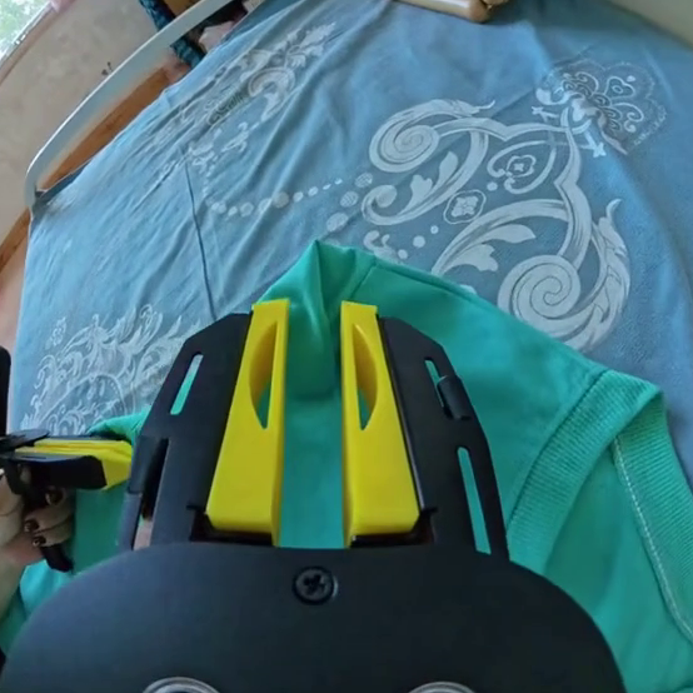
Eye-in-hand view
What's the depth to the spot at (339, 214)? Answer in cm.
36.7
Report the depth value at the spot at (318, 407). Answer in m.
0.302
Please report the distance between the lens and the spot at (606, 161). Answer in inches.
10.3
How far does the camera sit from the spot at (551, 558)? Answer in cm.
20.5
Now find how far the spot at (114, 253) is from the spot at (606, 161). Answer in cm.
73.0
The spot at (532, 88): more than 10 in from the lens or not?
Yes.
